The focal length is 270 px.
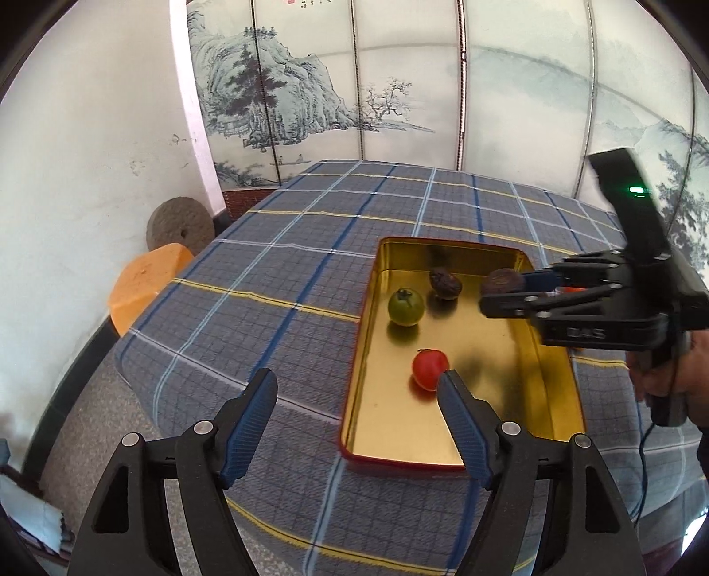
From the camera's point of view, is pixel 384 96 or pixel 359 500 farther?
pixel 384 96

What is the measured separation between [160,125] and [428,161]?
4.822 ft

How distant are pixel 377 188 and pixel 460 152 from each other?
0.55 metres

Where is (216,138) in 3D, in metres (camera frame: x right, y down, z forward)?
(-0.831, -0.966, 1.268)

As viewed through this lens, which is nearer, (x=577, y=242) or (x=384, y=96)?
(x=577, y=242)

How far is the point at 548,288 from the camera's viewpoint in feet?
0.60

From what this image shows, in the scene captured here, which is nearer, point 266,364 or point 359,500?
point 359,500

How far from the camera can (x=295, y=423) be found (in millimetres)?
201

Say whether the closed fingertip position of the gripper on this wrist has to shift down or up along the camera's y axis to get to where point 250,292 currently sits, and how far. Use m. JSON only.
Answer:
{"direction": "up", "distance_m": 0.043}

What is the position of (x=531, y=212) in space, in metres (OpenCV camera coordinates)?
(0.360, -0.179, 0.452)

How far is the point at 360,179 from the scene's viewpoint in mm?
583

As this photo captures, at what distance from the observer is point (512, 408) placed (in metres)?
0.19

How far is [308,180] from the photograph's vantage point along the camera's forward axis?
23.82 inches

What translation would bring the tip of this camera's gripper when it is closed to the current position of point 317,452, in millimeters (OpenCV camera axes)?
(-29, 82, 53)

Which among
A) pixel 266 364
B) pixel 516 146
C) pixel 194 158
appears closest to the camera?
pixel 266 364

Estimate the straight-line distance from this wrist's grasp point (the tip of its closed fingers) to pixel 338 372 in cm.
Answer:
11.0

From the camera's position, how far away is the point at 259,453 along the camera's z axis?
0.18m

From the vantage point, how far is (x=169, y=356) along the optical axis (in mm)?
252

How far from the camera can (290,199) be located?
52.4 cm

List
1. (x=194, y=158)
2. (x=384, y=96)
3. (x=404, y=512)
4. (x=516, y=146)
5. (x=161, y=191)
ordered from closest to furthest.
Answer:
(x=404, y=512), (x=516, y=146), (x=384, y=96), (x=161, y=191), (x=194, y=158)

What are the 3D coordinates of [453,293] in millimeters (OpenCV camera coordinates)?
(102, -7, 270)

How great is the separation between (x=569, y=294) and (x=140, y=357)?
1.373ft

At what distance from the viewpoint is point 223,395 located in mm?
221

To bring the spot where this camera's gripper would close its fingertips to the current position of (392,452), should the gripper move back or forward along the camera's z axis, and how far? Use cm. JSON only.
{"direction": "forward", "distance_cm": 4.9}

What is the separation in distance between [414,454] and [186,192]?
1801 millimetres

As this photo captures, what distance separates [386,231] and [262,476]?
0.35 meters

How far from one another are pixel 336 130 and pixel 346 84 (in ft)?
0.79
